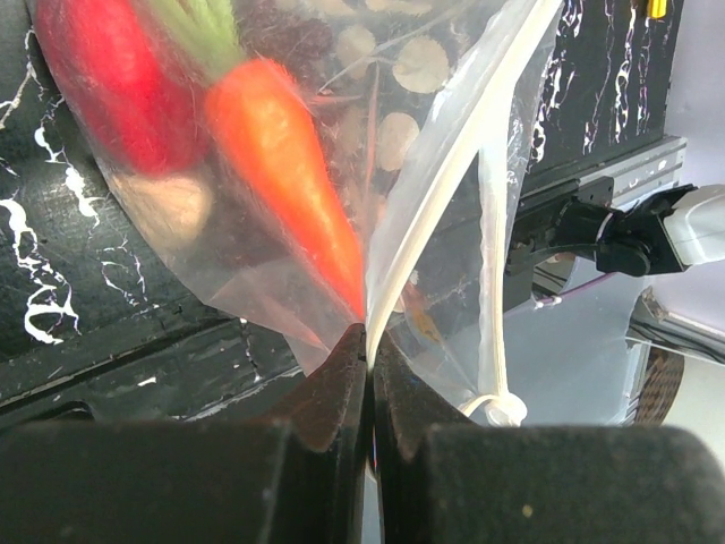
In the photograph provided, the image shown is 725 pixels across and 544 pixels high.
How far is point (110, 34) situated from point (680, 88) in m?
0.74

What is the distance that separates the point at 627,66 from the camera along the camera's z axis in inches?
21.90

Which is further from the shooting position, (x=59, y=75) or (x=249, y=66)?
(x=59, y=75)

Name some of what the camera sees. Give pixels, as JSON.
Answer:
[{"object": "zip-top bag", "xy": [437, 193]}]

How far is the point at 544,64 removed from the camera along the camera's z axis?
17.81 inches

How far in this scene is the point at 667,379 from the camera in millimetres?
1305

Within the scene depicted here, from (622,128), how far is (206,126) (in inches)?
21.95

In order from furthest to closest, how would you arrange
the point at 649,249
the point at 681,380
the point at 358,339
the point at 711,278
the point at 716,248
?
the point at 681,380
the point at 711,278
the point at 649,249
the point at 716,248
the point at 358,339

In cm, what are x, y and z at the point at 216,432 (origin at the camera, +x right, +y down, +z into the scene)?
(-1.0, 1.1, 3.3)

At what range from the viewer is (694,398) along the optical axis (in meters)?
1.44

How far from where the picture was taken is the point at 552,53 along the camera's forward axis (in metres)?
0.47

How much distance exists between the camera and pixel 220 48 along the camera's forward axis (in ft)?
0.66

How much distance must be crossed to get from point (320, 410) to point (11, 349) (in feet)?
0.91

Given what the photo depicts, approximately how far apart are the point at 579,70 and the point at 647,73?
0.488 feet

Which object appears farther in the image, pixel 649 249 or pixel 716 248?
pixel 649 249

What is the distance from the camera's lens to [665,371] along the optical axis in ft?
4.14

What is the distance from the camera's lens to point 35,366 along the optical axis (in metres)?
0.29

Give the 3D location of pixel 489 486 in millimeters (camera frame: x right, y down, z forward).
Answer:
(8, 14, 31)
